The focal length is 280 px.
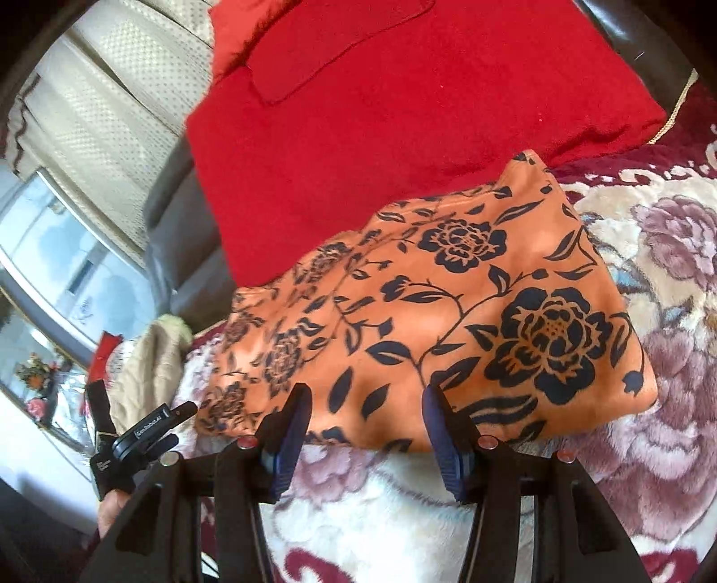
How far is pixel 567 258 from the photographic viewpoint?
14.7 centimetres

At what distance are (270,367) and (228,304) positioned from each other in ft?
1.269

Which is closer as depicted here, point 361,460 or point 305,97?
point 361,460

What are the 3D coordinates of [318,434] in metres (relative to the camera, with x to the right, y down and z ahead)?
(-0.032, 0.086, 0.183)

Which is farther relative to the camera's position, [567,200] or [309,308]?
[309,308]

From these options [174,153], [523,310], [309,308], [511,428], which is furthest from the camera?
[174,153]

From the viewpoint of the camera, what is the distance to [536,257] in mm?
165

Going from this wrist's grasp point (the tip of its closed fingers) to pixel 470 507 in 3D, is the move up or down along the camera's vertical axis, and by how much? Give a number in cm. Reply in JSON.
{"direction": "down", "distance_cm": 7.2}

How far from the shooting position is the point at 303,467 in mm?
216

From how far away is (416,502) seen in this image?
13.6 centimetres

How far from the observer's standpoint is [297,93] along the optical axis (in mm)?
363

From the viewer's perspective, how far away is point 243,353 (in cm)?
34.1

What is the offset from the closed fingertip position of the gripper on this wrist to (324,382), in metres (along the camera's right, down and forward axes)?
(-0.030, 0.013, 0.068)

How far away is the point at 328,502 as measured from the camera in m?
0.176

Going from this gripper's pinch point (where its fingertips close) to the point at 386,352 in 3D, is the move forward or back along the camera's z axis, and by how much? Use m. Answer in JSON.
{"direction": "forward", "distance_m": 0.048}

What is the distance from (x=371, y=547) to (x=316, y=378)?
0.134 meters

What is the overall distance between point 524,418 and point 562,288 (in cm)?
8.4

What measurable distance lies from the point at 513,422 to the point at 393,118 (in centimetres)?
41.2

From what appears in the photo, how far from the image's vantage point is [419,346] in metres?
0.171

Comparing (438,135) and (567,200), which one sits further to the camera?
(438,135)

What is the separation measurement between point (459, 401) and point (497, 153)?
34.1 cm

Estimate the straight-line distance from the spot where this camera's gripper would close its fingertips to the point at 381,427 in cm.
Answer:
3.9

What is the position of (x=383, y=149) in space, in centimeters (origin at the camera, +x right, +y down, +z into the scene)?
(3.1, -24.6, 35.3)

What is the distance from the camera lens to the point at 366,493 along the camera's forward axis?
160 millimetres

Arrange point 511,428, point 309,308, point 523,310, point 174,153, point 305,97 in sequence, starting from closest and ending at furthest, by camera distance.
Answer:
point 511,428, point 523,310, point 309,308, point 305,97, point 174,153

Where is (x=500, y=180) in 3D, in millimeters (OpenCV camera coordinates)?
(153, -150, 252)

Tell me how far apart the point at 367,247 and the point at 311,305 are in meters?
0.084
